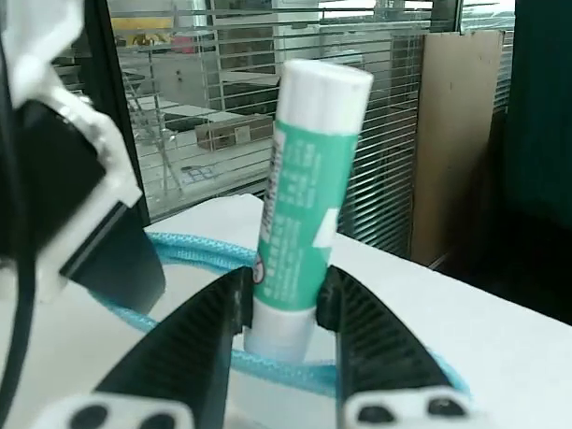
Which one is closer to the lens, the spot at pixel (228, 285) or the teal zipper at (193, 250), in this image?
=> The spot at pixel (228, 285)
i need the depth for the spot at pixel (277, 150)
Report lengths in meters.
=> 0.114 meters
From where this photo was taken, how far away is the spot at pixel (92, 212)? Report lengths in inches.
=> 5.3 inches
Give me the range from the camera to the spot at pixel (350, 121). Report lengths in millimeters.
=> 109 millimeters
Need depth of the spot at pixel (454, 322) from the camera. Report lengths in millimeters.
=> 412 millimeters
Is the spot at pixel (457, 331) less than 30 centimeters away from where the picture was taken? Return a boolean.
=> False
